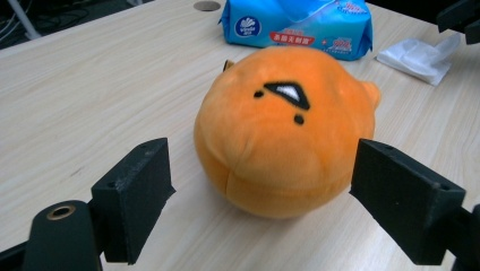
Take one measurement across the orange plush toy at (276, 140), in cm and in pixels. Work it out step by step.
True size: about 12.1 cm
Edges: (244, 209), (319, 51)
Size in pixels = sqrt((319 - 244)^2 + (209 - 51)^2) = 175 px
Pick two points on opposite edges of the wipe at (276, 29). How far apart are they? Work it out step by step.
True size: about 19.8 cm
Edges: (223, 29), (371, 29)
Size in pixels = 371 - 223 = 148 px
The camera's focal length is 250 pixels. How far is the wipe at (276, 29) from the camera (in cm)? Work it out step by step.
Distance from the camera = focal length * true size / size in pixels = 250 * 19.8 / 148 = 33.4 cm
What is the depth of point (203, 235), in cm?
18.6
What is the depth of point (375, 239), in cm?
19.0
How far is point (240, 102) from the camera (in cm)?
15.0
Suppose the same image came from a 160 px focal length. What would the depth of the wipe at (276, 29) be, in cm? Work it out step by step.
Distance from the camera = focal length * true size / size in pixels = 160 * 19.8 / 148 = 21.4 cm
